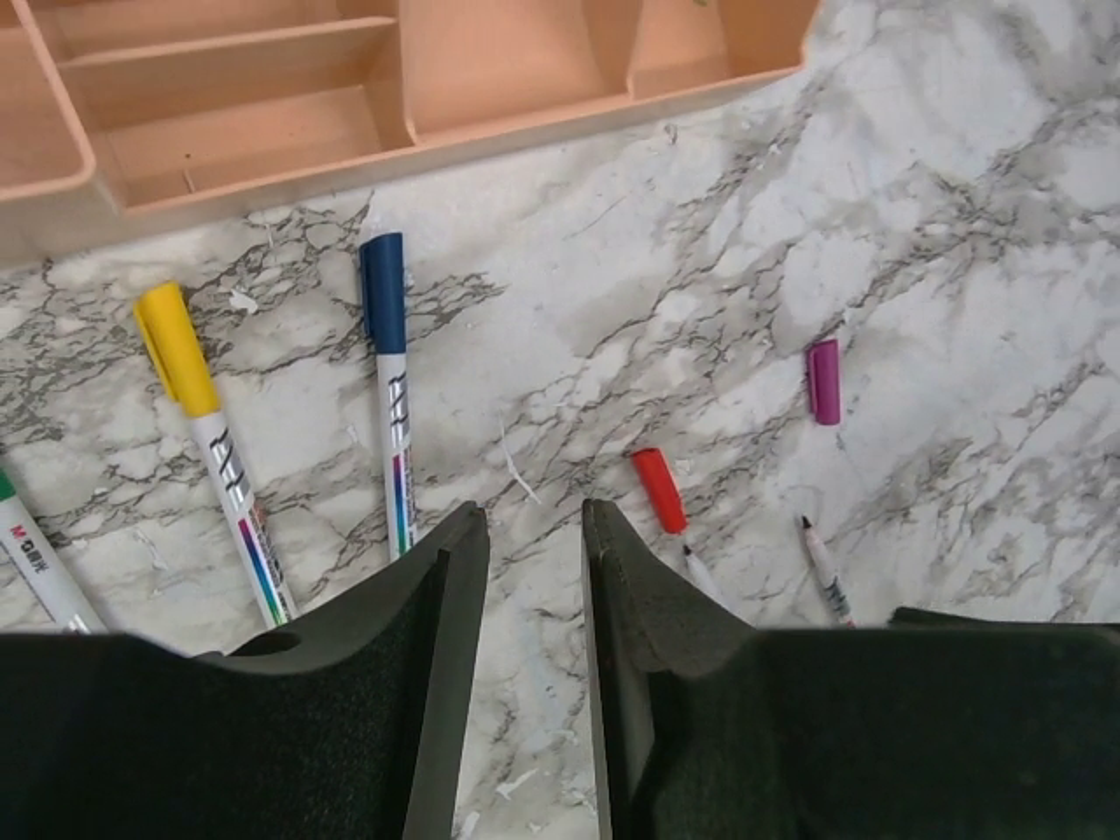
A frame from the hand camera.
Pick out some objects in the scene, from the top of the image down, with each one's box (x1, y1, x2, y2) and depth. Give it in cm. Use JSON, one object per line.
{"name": "beige plastic organizer tray", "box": [0, 0, 819, 264], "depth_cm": 18.9}
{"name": "blue marker", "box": [359, 233, 416, 562], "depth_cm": 23.4}
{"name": "yellow marker", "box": [133, 284, 299, 628], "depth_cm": 20.7}
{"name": "purple marker cap", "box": [807, 340, 842, 425], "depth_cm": 33.3}
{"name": "red marker cap", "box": [632, 448, 688, 534], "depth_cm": 29.5}
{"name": "green marker", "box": [0, 471, 107, 634], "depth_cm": 19.8}

